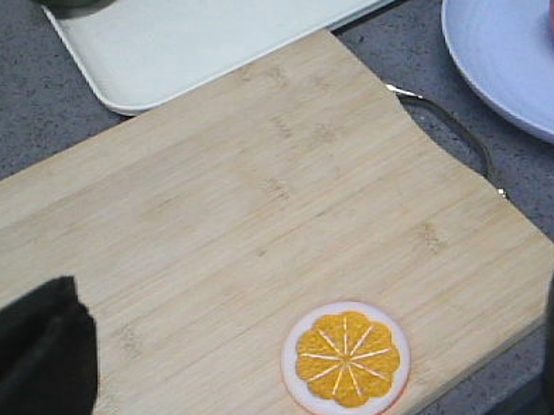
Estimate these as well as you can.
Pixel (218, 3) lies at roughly 20.1 inches from the camera.
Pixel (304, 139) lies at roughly 15.9 inches from the camera.
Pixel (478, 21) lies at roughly 17.6 inches from the camera.
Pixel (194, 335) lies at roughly 13.4 inches from the camera.
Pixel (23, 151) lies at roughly 17.7 inches from the camera.
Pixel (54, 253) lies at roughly 15.0 inches from the camera.
